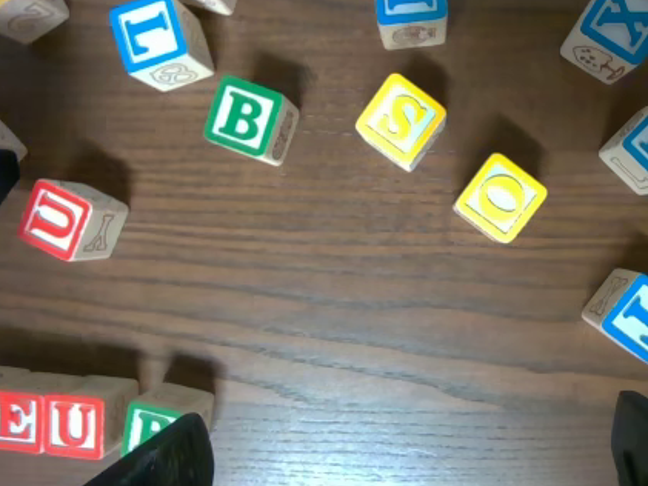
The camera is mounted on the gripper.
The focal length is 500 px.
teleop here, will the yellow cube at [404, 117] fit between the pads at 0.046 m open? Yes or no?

Yes.

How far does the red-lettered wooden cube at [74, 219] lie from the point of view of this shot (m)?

0.230

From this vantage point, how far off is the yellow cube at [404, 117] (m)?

0.216

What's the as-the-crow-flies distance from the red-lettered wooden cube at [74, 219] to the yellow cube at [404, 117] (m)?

0.159

